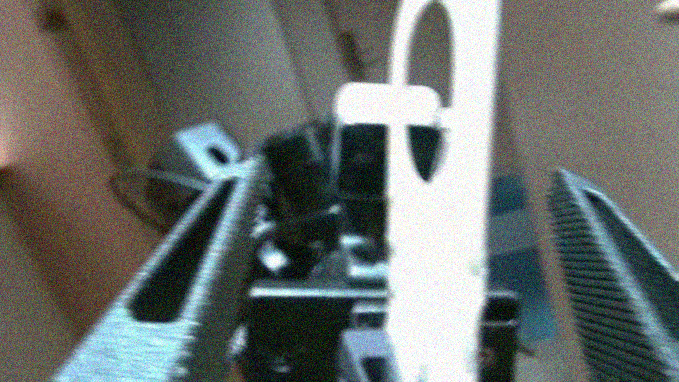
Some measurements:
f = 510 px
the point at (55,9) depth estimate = 1.17 m
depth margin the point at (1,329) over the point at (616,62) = 0.65 m
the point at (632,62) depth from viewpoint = 0.53 m
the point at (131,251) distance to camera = 1.30 m
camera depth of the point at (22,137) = 1.23 m
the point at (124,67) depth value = 1.31 m
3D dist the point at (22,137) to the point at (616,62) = 1.27 m
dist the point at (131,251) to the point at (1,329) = 0.33 m
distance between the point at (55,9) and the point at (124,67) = 0.19 m
